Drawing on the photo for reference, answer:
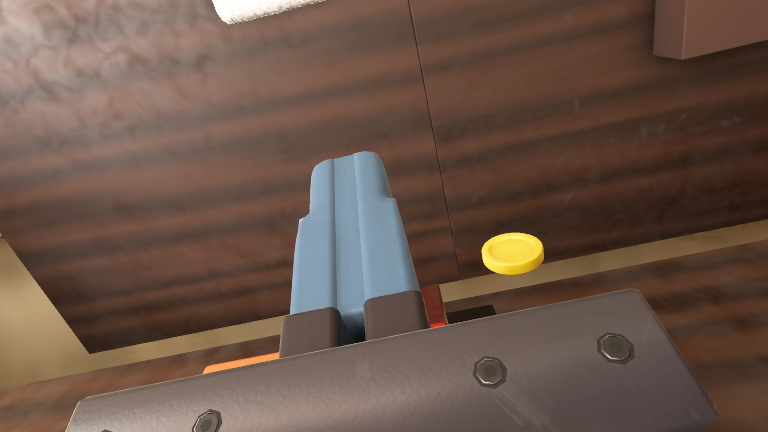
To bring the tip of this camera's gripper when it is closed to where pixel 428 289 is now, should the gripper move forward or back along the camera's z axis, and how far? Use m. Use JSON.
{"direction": "forward", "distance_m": 0.129}

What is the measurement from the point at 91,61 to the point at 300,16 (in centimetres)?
28.5

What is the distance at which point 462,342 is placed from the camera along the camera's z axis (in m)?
0.064

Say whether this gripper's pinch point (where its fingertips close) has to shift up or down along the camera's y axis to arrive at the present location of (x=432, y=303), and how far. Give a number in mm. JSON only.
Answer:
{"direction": "down", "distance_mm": 46}

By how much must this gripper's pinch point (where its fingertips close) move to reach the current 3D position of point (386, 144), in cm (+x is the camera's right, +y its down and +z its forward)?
(1.1, -10.0, 47.5)

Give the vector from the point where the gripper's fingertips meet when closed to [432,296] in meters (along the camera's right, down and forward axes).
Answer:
(0.034, 0.048, 0.095)

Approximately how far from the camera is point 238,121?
23.19 inches

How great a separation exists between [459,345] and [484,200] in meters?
0.603

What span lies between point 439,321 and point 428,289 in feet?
0.340

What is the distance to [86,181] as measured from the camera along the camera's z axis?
626mm

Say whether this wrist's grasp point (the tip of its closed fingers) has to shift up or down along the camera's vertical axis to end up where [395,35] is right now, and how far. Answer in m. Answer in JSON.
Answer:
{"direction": "up", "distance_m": 0.230}

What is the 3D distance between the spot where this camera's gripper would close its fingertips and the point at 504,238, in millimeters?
223

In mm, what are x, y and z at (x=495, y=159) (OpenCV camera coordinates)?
(165, -84, 618)

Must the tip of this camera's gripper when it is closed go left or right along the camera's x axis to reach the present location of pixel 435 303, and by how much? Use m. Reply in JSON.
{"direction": "right", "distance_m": 0.032}

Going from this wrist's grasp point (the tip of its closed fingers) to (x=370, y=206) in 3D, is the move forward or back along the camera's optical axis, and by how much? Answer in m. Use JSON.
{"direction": "back", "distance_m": 0.032}

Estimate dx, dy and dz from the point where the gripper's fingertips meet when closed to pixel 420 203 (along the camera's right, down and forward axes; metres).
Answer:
(0.064, -0.015, 0.518)

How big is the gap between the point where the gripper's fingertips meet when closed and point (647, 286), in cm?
39.1

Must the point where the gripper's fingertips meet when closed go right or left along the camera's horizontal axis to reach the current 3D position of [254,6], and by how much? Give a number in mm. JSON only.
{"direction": "left", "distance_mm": 152}

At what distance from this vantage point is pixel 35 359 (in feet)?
3.479

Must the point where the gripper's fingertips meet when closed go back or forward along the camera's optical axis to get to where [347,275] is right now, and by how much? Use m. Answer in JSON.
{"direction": "back", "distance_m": 0.044}
